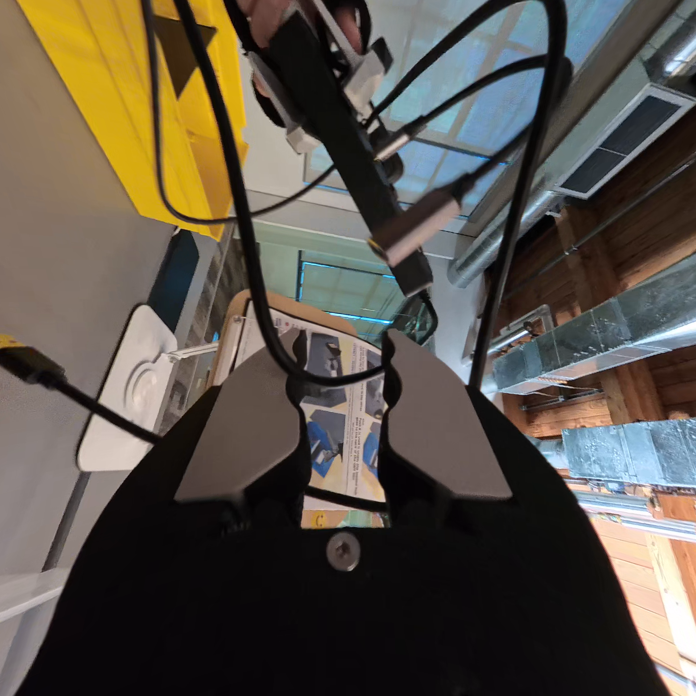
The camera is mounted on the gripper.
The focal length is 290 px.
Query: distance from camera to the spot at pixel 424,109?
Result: approx. 258cm
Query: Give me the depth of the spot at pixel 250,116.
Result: approx. 265cm
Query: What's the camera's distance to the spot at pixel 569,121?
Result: approx. 249cm
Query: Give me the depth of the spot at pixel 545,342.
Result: approx. 220cm
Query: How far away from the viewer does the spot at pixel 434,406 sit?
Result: approx. 9cm
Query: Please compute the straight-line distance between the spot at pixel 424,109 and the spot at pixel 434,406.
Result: approx. 334cm
